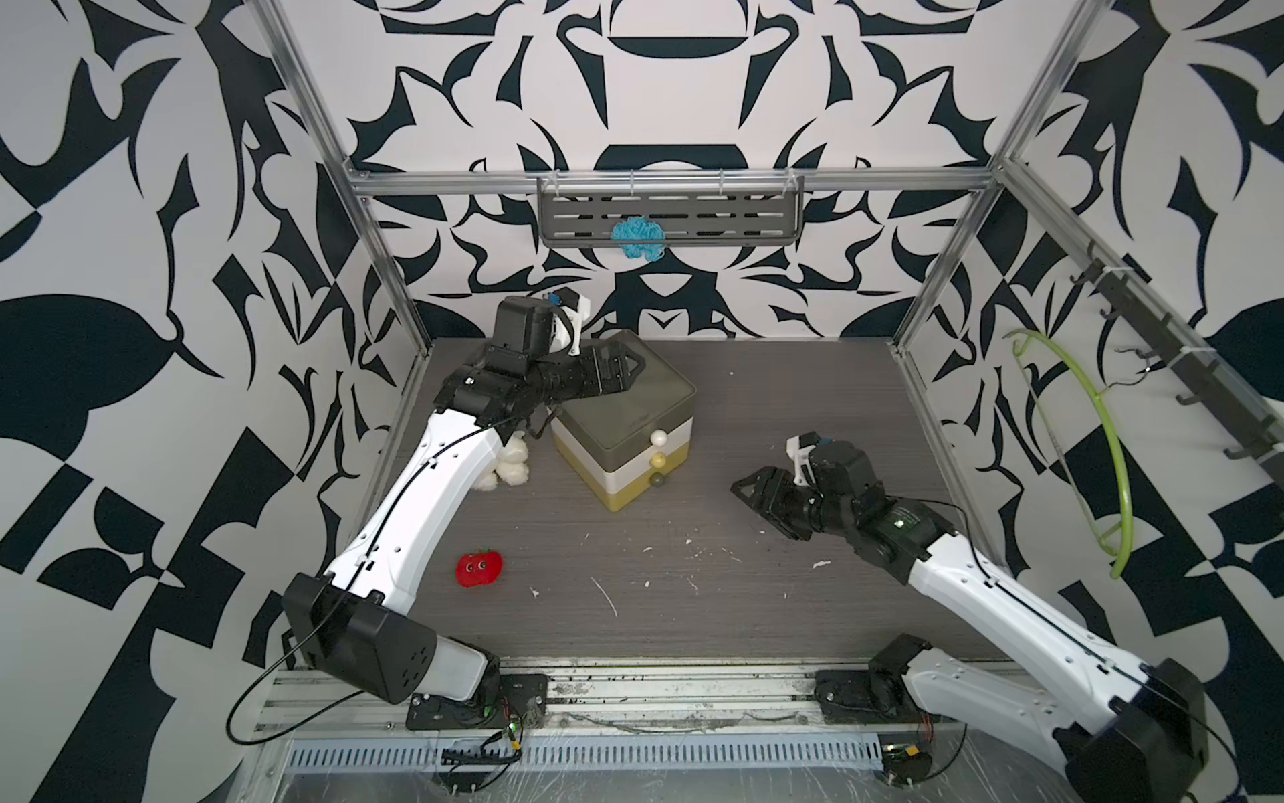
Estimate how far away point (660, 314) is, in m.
1.221
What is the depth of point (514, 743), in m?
0.685
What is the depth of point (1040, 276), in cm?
85.1
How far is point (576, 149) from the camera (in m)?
0.920
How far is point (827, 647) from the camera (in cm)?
80.7
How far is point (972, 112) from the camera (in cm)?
87.9
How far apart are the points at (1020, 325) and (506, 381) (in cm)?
89.9
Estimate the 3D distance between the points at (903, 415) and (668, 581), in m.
0.649
